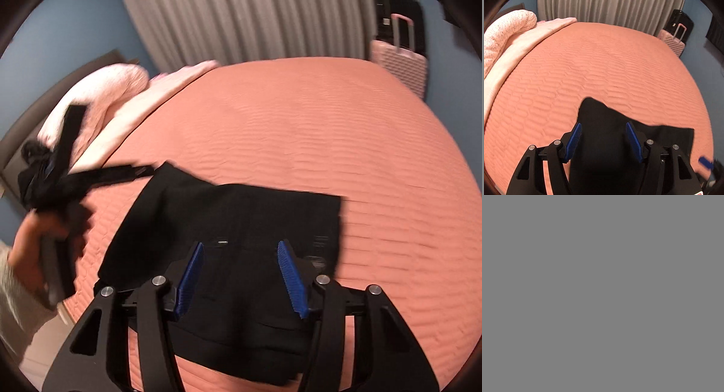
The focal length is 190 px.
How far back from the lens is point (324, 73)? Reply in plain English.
The estimated depth of point (324, 73) from the camera is 55.5 cm.
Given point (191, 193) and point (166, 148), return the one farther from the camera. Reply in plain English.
Of the two, point (191, 193) and point (166, 148), the farther is point (166, 148).
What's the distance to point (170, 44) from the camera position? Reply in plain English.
Point (170, 44) lies at roughly 132.8 cm from the camera.
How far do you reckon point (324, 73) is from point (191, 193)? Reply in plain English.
The distance of point (324, 73) from point (191, 193) is about 69.2 cm.
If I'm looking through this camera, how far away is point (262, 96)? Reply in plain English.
The distance between the camera and point (262, 96) comes out to 49.8 cm.
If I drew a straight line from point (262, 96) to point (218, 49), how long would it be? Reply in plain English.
The actual distance between point (262, 96) and point (218, 49) is close to 137.1 cm.
